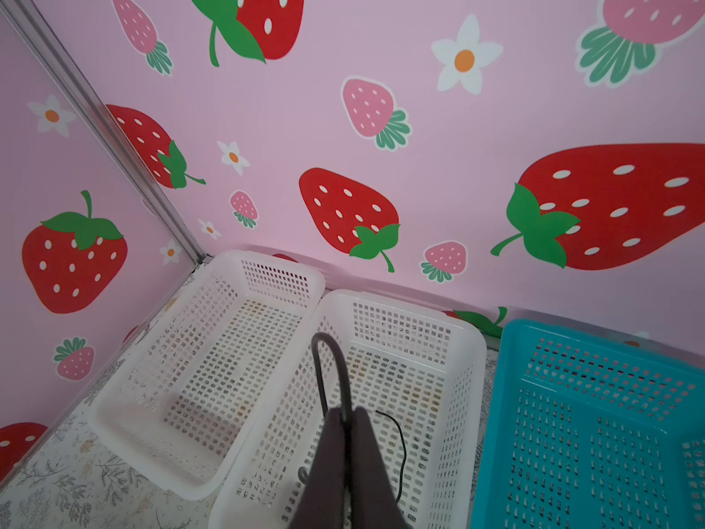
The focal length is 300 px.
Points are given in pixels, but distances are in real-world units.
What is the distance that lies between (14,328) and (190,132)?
0.446 meters

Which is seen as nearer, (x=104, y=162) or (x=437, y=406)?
(x=437, y=406)

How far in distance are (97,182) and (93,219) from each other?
0.231ft

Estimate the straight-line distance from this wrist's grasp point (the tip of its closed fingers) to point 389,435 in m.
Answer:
0.410

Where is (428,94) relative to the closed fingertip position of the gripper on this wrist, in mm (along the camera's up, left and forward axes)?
(222, -84, 225)

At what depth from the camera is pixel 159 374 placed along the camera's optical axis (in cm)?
52.9

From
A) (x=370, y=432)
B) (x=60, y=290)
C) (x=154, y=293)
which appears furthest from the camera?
(x=154, y=293)

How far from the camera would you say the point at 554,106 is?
284mm

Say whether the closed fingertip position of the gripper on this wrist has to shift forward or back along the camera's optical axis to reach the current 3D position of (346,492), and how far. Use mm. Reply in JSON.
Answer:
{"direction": "back", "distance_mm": 20}

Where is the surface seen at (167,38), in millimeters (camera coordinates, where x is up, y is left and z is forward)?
(291, 255, 399)

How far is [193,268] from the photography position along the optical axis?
2.691ft

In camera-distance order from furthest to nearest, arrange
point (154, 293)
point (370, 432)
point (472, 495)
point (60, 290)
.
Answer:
1. point (154, 293)
2. point (60, 290)
3. point (472, 495)
4. point (370, 432)

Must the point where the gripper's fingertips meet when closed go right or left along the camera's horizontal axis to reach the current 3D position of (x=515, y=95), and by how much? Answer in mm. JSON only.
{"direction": "right", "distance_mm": 161}

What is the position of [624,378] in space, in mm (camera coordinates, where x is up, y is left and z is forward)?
(-142, -363, 403)

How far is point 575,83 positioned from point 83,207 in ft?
2.588

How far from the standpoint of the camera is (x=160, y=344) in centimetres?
52.6

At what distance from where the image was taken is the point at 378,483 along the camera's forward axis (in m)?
0.066

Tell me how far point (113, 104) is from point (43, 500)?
2.086 ft

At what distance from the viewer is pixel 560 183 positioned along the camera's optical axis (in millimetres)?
330

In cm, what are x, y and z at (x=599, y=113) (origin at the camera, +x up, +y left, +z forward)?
(13.1, -22.8, 27.4)

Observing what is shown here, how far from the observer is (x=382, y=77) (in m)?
0.327

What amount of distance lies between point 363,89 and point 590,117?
22.9 cm

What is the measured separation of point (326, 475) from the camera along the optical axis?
68 mm

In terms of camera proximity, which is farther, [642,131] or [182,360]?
[182,360]

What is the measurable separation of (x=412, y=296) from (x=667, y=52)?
1.390 feet

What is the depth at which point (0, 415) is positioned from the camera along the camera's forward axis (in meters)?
0.519
